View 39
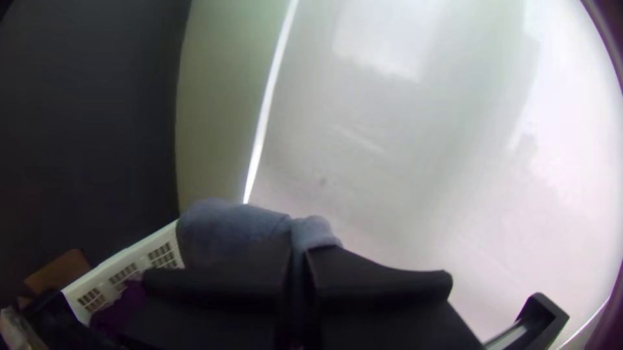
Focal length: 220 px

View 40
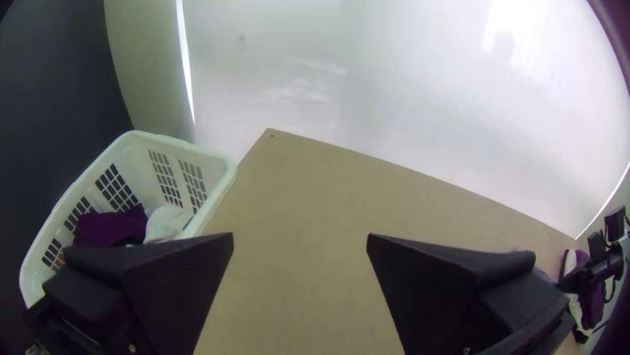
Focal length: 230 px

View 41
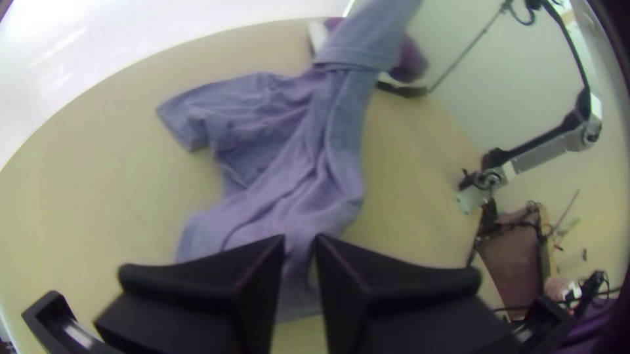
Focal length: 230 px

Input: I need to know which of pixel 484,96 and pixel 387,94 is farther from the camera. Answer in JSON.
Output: {"estimate": "pixel 484,96"}
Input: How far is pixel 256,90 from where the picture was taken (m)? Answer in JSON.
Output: {"estimate_m": 0.371}
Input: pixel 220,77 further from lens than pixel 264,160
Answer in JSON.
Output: {"estimate": true}
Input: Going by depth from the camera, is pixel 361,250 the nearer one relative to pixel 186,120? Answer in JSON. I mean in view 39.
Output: {"estimate": true}
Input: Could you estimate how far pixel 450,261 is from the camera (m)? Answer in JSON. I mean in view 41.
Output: {"estimate_m": 0.343}
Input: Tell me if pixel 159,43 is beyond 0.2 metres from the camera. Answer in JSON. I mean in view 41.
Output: {"estimate": true}
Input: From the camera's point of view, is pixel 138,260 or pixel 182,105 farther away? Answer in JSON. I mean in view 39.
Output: {"estimate": "pixel 182,105"}
